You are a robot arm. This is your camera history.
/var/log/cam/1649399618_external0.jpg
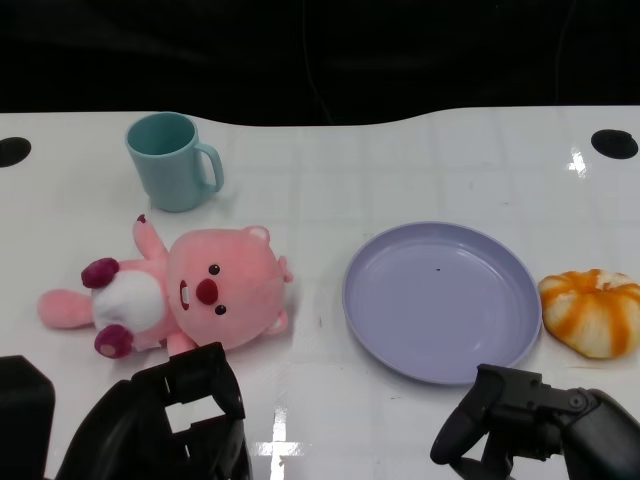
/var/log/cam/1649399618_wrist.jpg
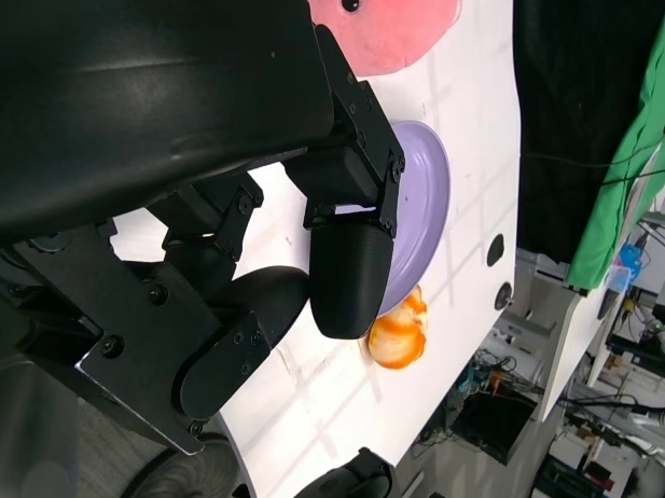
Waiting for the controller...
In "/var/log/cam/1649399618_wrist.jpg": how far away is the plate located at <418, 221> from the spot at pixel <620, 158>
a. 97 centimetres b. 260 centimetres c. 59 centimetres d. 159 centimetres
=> c
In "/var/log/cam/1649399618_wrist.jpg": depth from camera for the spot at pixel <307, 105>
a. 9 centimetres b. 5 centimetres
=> a
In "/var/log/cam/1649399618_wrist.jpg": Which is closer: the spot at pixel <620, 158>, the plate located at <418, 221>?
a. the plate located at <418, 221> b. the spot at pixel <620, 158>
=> a
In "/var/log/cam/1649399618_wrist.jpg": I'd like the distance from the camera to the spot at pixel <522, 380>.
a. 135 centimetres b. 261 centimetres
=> b
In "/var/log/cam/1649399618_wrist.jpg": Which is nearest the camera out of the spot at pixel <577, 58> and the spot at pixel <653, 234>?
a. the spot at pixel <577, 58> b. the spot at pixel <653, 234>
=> a
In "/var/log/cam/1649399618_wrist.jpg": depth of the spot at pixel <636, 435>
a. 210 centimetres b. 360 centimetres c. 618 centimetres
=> a
